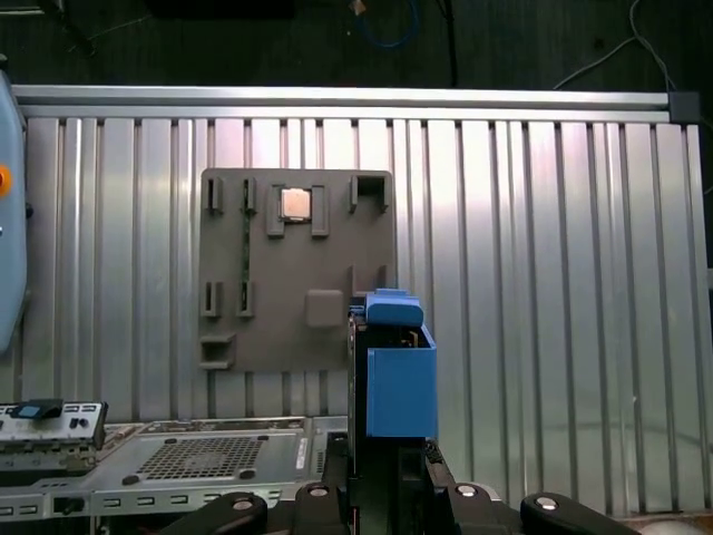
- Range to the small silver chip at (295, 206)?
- 18.4 in
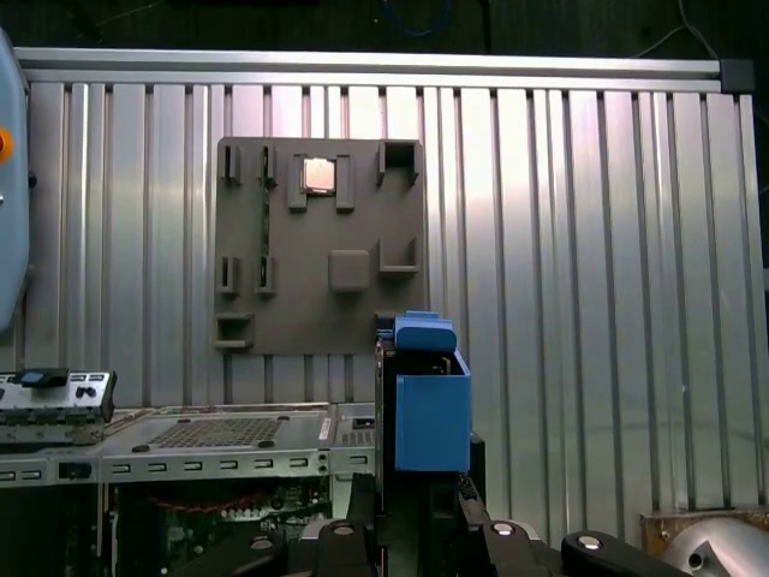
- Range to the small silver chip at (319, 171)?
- 18.4 in
